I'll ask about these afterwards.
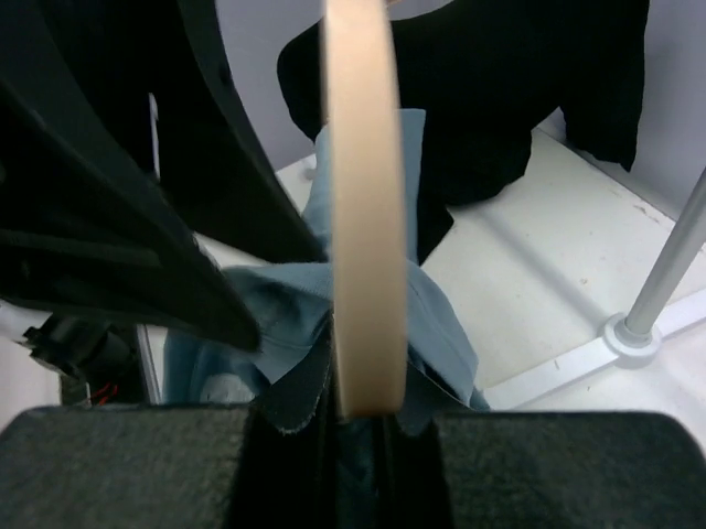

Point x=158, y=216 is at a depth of 11.1 cm.
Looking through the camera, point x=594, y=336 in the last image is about 50.0 cm away.
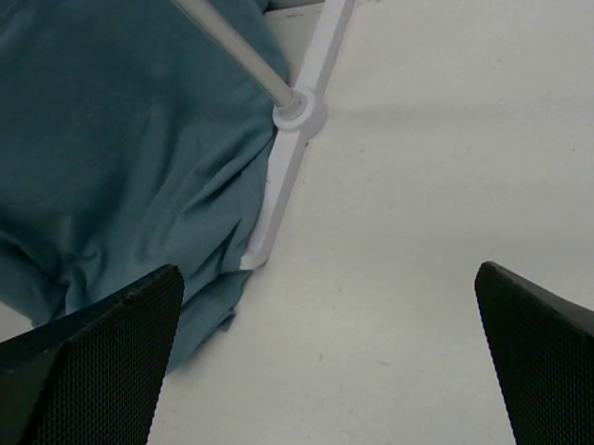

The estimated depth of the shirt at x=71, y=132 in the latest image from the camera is 55.3 cm.
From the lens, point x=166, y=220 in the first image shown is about 11.2 cm away.
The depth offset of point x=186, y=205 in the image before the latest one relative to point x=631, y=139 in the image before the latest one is -39.3 cm.
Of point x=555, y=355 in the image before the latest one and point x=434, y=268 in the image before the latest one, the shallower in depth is point x=555, y=355 in the image before the latest one.
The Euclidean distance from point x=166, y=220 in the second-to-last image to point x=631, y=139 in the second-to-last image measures 63.1 cm.
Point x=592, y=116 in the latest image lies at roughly 42.0 cm from the camera.
